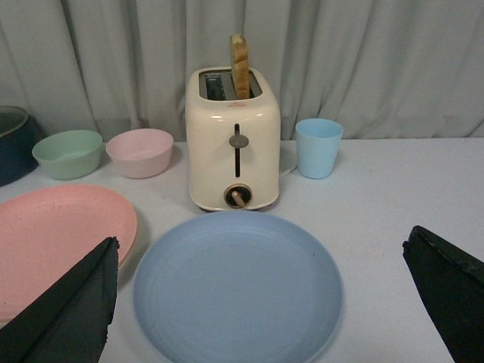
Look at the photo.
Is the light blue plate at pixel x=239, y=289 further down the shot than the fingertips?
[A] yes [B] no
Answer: A
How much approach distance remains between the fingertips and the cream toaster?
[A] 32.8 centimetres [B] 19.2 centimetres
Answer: A
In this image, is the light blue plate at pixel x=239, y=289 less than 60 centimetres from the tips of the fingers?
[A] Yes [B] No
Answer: A
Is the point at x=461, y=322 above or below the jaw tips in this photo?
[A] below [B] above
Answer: A
